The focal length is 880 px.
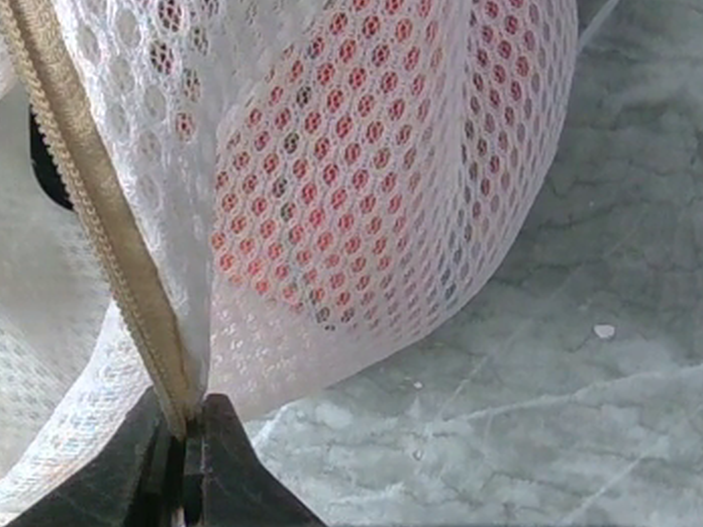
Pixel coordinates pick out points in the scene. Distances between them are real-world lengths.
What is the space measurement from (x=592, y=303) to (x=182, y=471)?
0.140 meters

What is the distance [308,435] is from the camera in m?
0.246

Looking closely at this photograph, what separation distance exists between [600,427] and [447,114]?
9.9cm

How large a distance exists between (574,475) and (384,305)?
0.269 feet

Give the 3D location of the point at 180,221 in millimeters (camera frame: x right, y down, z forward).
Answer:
(-22, -5, 109)

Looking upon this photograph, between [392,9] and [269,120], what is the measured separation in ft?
0.087

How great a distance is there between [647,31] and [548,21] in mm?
50

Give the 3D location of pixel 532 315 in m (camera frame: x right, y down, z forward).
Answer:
(0.044, 0.013, 0.226)

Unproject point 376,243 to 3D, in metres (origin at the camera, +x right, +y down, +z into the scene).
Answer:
(0.004, -0.004, 0.161)

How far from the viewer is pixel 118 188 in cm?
10.2

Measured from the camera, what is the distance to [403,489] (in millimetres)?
237

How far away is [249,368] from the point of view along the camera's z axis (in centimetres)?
16.8

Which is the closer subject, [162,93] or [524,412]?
[162,93]

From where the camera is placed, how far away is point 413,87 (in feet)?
0.494

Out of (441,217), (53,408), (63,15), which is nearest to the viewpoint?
(63,15)

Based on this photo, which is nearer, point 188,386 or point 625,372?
point 188,386

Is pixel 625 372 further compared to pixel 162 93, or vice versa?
pixel 625 372

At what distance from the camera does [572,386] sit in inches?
8.77

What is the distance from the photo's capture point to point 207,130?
0.365 feet

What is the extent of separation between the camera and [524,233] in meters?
0.226

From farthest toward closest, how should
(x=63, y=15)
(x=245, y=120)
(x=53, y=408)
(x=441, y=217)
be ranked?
(x=53, y=408), (x=441, y=217), (x=245, y=120), (x=63, y=15)

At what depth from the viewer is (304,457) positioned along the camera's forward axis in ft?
0.809

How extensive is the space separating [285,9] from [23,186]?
0.396 ft
